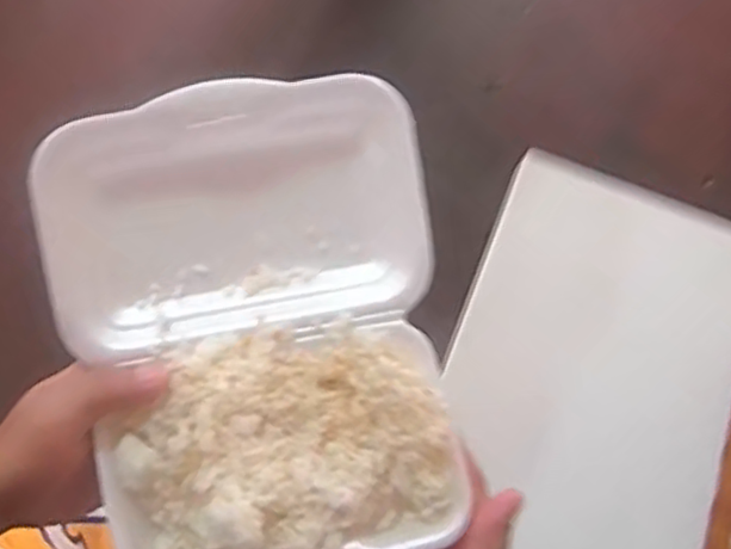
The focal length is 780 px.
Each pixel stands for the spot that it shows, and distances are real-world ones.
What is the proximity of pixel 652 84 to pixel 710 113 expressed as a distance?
123 mm

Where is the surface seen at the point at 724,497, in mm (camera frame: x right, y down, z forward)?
(288, 181, 668)

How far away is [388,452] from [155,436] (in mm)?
111

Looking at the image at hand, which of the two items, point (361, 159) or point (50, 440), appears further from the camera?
point (361, 159)

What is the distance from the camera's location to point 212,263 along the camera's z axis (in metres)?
0.392

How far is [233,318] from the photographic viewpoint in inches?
14.95

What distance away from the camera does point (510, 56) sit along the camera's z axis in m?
1.599

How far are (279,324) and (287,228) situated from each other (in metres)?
0.051

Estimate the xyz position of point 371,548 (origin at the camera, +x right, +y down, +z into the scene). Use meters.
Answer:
(0.002, 0.128, 0.367)

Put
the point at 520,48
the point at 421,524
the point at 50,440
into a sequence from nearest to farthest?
the point at 50,440 → the point at 421,524 → the point at 520,48

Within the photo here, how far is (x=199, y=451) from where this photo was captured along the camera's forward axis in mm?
350

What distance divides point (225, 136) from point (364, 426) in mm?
156

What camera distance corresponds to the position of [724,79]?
62.86 inches

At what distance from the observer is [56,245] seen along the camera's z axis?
0.365 m

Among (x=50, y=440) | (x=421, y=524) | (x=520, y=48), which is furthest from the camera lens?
(x=520, y=48)

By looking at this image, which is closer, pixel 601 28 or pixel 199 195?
pixel 199 195

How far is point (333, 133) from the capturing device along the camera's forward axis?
0.387 meters

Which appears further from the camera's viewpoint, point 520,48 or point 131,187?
point 520,48

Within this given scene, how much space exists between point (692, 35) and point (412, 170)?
1452 millimetres

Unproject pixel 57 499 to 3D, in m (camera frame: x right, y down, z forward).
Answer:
(-0.150, 0.109, 0.366)

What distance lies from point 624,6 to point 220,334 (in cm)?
151.7

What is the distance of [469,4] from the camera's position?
1563 millimetres

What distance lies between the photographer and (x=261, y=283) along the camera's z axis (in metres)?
0.390
